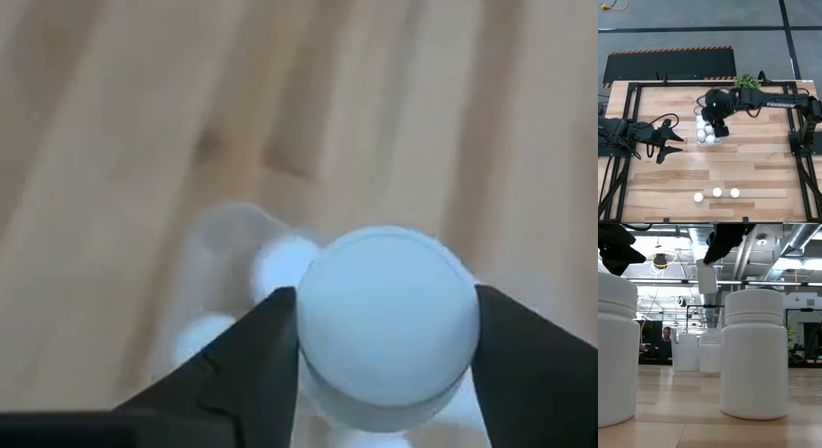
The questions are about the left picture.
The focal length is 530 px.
fingertips → the held bottle located at (387, 324) (cm)	1.4
